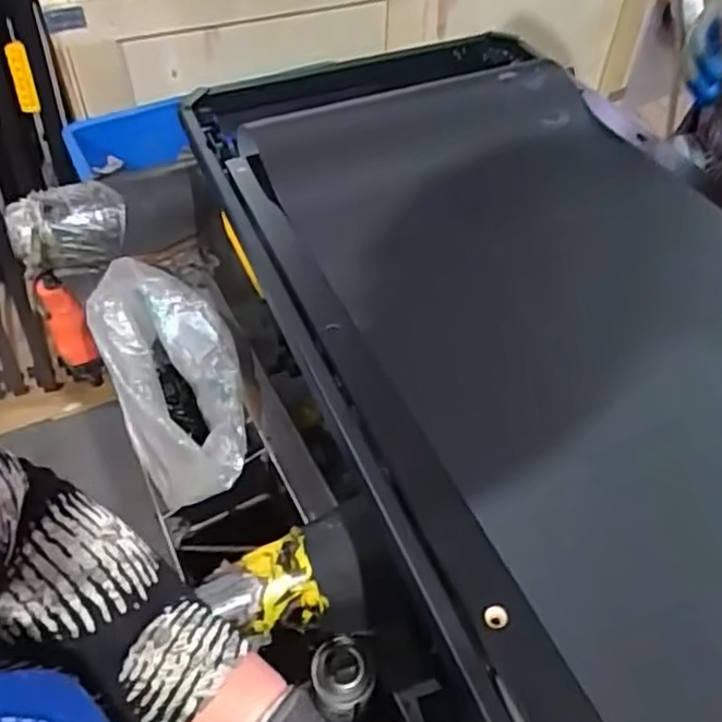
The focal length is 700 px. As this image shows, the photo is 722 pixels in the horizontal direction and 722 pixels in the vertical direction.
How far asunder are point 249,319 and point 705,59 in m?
0.604

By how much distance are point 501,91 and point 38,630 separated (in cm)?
78.7

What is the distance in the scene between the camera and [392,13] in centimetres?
146.1

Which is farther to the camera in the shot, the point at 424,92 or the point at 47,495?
the point at 424,92

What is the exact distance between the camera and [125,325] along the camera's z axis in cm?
81.6

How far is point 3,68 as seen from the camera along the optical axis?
1245mm

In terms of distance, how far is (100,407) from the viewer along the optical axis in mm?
1854

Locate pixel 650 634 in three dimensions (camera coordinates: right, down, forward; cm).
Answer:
(25.1, 23.6, 62.3)

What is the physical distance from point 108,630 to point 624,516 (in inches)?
17.73

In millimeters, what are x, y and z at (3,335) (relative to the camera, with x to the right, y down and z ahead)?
(-890, -66, 1738)

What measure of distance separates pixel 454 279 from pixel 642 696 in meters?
0.404

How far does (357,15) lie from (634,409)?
1.246 metres

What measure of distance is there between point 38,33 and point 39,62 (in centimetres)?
5.3

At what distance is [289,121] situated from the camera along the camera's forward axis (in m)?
0.751

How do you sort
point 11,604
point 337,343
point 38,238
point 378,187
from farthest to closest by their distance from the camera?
point 38,238
point 378,187
point 337,343
point 11,604

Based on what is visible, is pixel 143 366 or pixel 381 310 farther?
pixel 143 366

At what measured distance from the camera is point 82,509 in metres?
0.378

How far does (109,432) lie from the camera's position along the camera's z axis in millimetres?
1881

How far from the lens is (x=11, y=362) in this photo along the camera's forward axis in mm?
1793

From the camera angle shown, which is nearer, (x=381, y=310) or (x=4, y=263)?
(x=381, y=310)

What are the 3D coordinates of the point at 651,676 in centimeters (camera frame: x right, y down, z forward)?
(25.0, 27.0, 61.9)

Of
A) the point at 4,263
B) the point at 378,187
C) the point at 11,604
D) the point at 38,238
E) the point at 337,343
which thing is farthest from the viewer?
the point at 4,263

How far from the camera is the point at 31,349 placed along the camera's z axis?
1.794m
